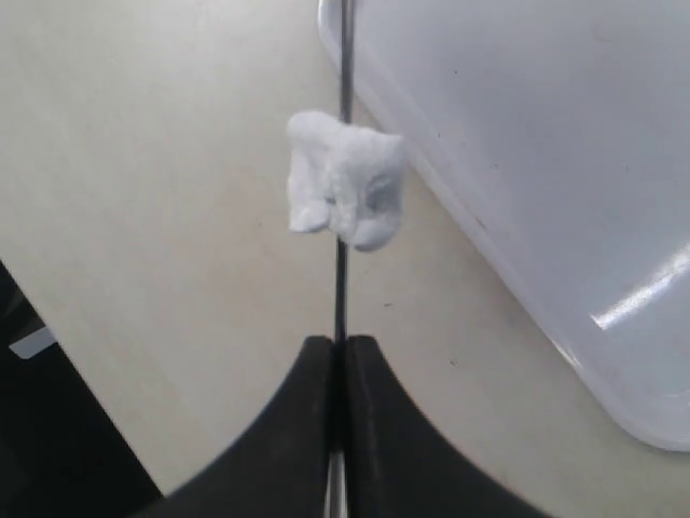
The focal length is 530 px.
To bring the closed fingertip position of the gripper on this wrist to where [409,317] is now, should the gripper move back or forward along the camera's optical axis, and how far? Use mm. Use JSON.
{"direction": "forward", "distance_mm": 126}

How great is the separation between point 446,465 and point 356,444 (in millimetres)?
19

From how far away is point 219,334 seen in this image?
10.62 inches

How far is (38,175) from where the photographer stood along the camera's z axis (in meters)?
0.295

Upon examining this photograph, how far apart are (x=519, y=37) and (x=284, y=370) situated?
0.187m

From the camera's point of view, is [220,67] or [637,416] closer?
[637,416]

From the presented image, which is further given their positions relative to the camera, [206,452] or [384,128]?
[206,452]

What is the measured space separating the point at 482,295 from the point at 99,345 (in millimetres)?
201

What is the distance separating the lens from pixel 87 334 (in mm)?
289

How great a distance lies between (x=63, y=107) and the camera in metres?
0.290

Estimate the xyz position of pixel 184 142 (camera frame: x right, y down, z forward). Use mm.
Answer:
(-81, -48, 272)

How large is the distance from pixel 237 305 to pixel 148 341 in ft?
0.179

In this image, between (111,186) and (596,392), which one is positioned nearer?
(596,392)

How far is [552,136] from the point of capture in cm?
22.8

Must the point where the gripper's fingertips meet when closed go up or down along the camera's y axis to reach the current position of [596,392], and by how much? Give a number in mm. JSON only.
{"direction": "down", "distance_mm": 32}

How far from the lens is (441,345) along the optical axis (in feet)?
0.798

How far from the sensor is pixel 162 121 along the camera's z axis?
275 mm

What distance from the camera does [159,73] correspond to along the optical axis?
0.904ft

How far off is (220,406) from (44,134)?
176mm

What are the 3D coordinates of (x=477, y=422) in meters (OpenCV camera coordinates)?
(0.060, 0.083, 0.240)

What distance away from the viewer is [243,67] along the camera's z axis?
264 millimetres

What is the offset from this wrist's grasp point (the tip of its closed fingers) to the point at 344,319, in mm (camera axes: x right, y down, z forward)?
(1, 7, 129)

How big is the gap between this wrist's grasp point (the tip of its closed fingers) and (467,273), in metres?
0.133

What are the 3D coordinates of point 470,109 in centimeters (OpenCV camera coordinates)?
(5.7, -5.6, 23.6)

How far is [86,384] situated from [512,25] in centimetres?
28.2
